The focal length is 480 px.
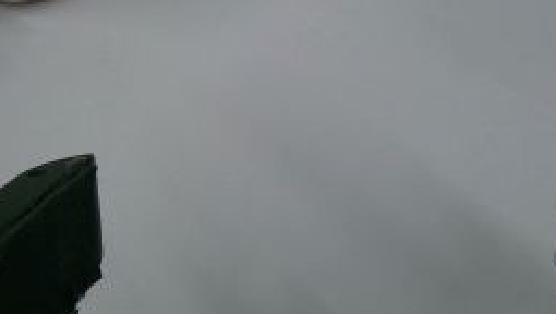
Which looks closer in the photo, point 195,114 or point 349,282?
point 349,282

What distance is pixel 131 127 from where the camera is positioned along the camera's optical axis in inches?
8.21

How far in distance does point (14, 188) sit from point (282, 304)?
10.2 centimetres

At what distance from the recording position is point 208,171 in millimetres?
192

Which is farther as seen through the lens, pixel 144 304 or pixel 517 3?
pixel 517 3

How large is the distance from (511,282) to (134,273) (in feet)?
0.417

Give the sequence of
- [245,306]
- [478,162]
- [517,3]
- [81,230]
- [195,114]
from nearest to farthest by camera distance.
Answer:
1. [81,230]
2. [245,306]
3. [478,162]
4. [195,114]
5. [517,3]

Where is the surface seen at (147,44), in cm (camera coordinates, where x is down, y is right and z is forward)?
(-5.8, -6.7, 24.2)

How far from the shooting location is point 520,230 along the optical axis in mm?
166

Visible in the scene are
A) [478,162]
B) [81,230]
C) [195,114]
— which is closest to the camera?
[81,230]

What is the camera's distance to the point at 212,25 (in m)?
0.248

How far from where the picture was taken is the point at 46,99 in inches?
8.79

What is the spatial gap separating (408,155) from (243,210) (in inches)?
2.71

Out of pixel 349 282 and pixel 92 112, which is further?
pixel 92 112

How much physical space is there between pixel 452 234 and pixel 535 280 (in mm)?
29

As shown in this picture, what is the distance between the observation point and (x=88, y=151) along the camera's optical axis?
0.202m

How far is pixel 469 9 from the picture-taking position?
241 millimetres

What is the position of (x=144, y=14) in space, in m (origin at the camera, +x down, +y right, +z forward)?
(-0.079, -0.073, 0.258)

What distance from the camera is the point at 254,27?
0.244 meters

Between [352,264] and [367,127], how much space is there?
62 mm

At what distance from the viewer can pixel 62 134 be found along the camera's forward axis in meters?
0.209

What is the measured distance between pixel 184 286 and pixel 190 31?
138 mm

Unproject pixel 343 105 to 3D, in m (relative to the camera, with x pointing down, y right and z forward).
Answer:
(-0.023, 0.029, 0.207)
